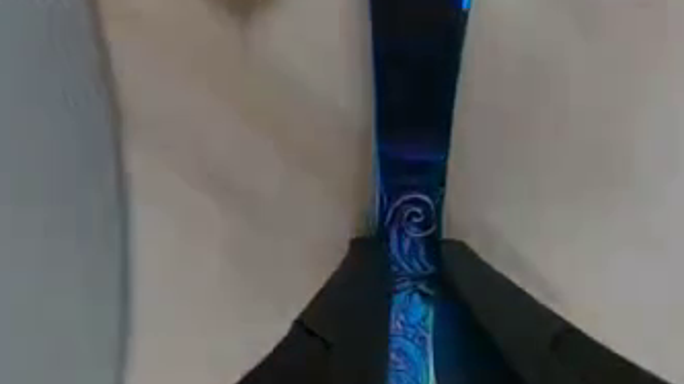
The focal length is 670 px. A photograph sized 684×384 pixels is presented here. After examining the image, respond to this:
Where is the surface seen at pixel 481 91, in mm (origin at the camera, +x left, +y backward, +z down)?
(-20, -92, -14)

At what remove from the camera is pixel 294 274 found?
10.3cm

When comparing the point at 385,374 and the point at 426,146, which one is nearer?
the point at 385,374

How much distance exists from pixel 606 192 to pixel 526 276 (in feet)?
0.060

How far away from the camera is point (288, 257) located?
10.2cm

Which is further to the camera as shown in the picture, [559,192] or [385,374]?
[559,192]

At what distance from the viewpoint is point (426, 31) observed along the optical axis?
0.085m

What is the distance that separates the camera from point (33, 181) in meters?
0.093

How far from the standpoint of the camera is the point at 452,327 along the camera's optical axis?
8.4cm

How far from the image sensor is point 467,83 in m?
0.091

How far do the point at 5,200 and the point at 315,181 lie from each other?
44mm

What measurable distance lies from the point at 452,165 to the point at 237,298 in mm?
39

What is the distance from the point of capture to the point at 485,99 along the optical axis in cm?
9.3

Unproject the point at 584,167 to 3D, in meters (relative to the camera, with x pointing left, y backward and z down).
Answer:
(-0.036, -0.099, -0.004)

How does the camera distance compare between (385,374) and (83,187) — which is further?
(83,187)

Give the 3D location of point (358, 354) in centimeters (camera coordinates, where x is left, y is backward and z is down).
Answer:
(-0.2, -6.8, 1.6)

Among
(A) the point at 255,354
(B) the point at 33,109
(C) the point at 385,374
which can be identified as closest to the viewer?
(C) the point at 385,374

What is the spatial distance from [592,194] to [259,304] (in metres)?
0.054

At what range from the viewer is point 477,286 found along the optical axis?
0.280 ft

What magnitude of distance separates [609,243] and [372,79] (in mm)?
47

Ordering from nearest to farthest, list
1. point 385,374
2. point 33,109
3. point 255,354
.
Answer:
point 385,374 → point 33,109 → point 255,354

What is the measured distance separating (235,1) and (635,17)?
5.4 cm

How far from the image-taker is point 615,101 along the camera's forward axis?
95 mm
